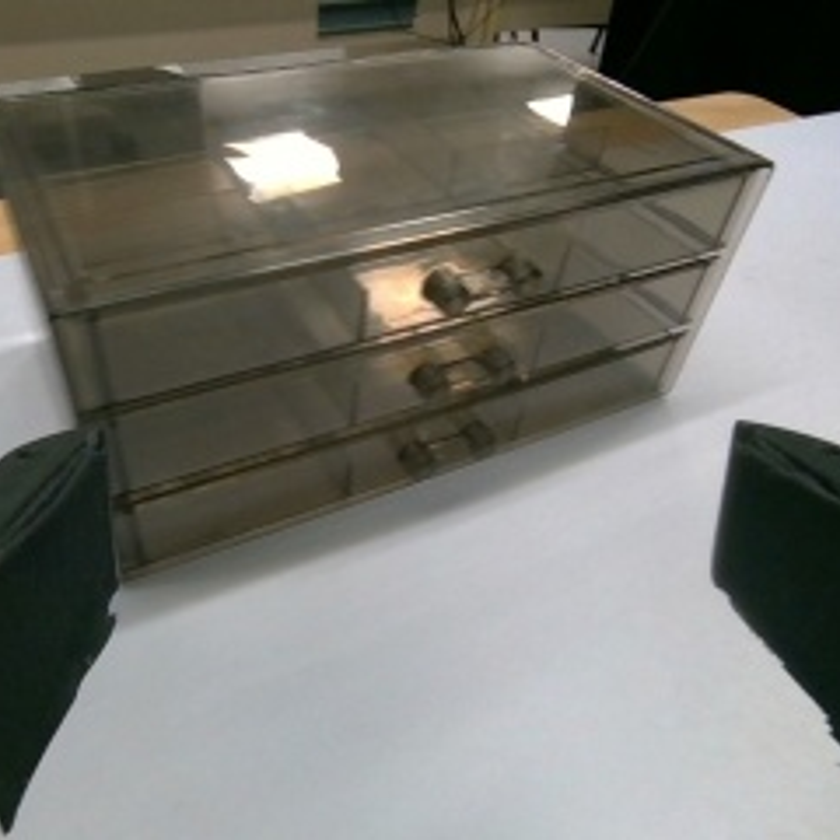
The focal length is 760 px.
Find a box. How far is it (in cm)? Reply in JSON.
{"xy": [362, 211], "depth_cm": 20.9}
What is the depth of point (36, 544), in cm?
7.5
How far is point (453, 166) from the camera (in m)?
0.234
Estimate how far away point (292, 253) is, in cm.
19.0
